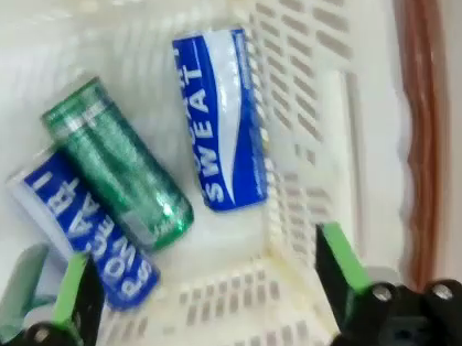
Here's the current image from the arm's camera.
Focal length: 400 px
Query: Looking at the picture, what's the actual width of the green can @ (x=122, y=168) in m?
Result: The breadth of the green can @ (x=122, y=168) is about 0.048 metres.
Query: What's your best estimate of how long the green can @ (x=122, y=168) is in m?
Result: The estimate for the length of the green can @ (x=122, y=168) is 0.128 metres.
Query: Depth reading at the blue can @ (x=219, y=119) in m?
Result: From the lens, the blue can @ (x=219, y=119) is about 0.268 metres away.
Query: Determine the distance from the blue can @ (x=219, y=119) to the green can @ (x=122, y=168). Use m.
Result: The distance separating the blue can @ (x=219, y=119) and the green can @ (x=122, y=168) is roughly 0.073 metres.
